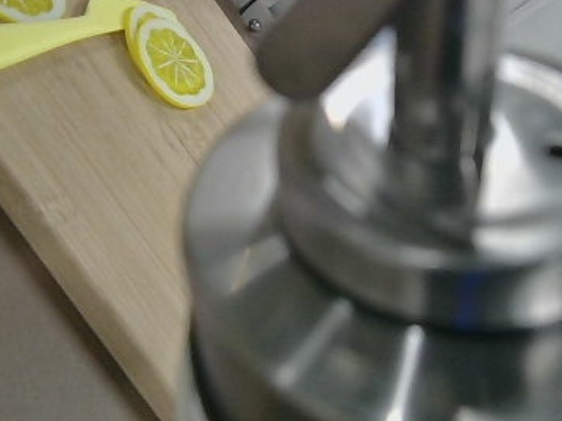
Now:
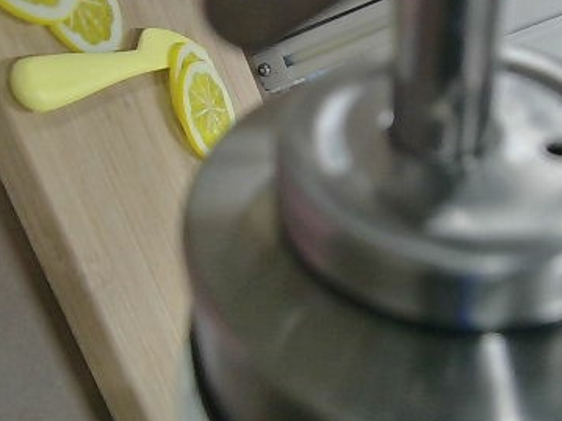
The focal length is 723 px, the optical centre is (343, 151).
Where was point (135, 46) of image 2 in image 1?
[83, 13]
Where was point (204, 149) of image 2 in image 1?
[174, 97]
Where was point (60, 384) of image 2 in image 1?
[36, 311]
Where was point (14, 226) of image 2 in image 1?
out of view
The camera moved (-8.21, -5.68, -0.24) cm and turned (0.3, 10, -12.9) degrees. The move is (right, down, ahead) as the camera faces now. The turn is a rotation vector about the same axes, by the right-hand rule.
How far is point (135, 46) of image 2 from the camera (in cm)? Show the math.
Match in image 1: (83, 13)
Lens distortion: small
Without the rotation = (83, 13) rotated by (-0.3, -10, 12.9) degrees = (-28, -68)
Shift in x = -28 − 135 = -163 px
Pixels from centre = -28 − 343 = -371 px
Depth = (focal length × move right − pixels from centre × move ahead) / shift = (723 × (-8.21) − (-371) × (-0.24)) / (-163) = (-5935.83 − 89.04) / (-163) = -6024.87 / (-163) = 37.0 cm
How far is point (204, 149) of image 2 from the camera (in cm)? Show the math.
Match in image 1: (174, 97)
Lens distortion: small
Without the rotation = (174, 97) rotated by (-0.3, -10, 12.9) degrees = (52, 45)
Shift in x = 52 − 204 = -152 px
Pixels from centre = 52 − 343 = -291 px
Depth = (focal length × move right − pixels from centre × move ahead) / shift = (723 × (-8.21) − (-291) × (-0.24)) / (-152) = (-5935.83 − 69.84) / (-152) = -6005.67 / (-152) = 39.5 cm
